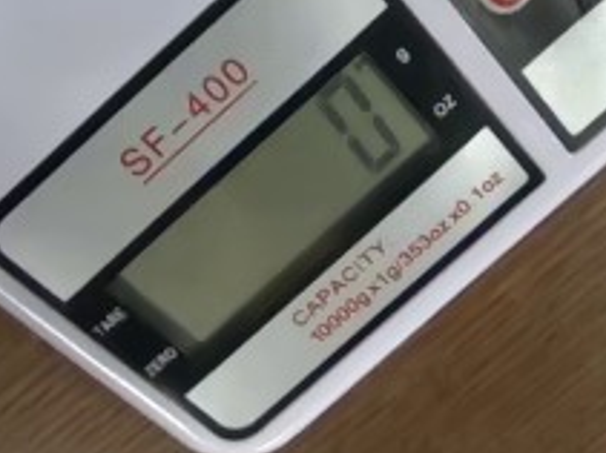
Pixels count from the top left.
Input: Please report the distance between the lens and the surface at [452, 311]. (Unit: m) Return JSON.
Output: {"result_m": 0.171}
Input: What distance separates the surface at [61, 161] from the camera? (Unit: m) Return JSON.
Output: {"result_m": 0.136}
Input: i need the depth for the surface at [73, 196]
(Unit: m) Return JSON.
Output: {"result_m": 0.138}
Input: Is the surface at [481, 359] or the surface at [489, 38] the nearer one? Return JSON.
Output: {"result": "surface at [489, 38]"}
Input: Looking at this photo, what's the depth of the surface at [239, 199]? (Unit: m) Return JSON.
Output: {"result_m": 0.142}
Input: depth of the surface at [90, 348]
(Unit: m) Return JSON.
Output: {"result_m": 0.147}
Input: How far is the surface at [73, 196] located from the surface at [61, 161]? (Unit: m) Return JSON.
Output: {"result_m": 0.005}
